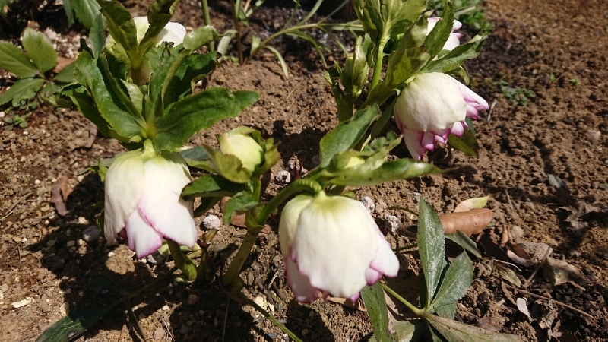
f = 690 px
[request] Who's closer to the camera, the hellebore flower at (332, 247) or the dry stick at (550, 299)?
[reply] the hellebore flower
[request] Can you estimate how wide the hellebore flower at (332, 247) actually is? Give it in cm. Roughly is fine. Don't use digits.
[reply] five centimetres
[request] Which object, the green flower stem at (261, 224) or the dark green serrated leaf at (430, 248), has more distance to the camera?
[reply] the dark green serrated leaf
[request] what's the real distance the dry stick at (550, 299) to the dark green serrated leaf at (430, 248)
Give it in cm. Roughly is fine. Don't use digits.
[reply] ten centimetres
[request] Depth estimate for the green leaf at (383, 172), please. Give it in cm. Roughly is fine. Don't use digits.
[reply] thirty-three centimetres
